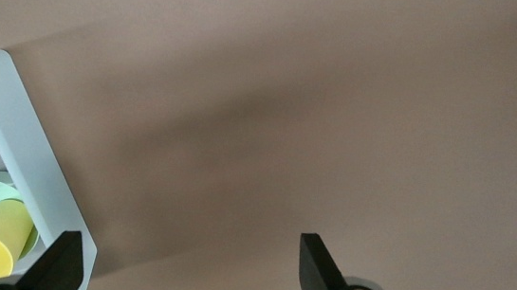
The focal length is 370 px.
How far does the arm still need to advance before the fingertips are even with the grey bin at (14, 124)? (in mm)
205 millimeters
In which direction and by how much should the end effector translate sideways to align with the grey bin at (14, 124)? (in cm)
19.3 centimeters left
